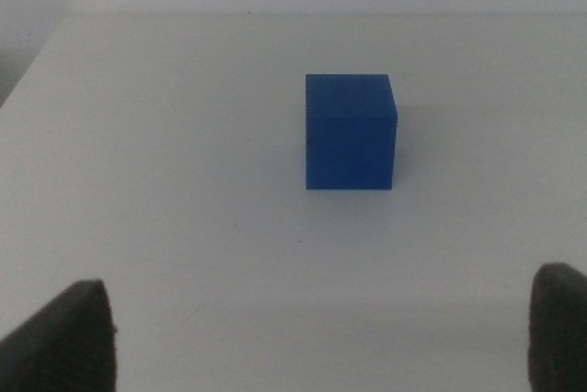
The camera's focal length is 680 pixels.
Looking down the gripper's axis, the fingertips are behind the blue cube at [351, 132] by 10 in.
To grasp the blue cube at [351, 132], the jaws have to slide right.
